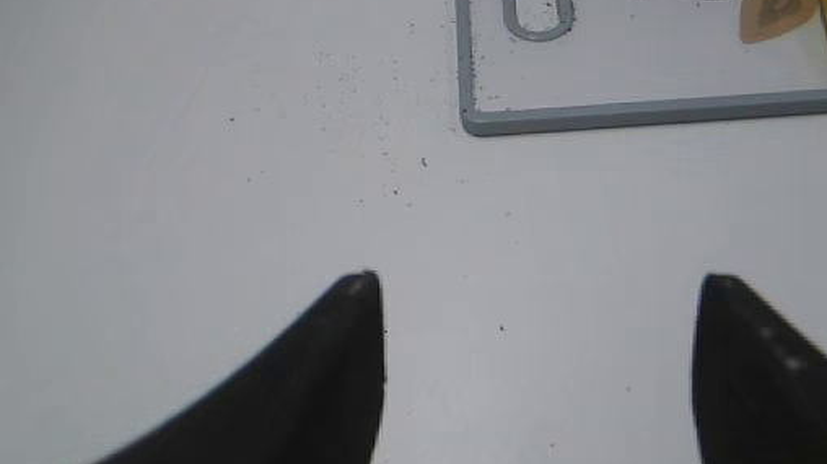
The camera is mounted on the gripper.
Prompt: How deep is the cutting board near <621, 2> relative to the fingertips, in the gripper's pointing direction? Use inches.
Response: 14.5 inches or so.

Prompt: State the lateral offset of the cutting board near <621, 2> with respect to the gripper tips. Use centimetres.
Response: My estimate is 5.3 centimetres right.

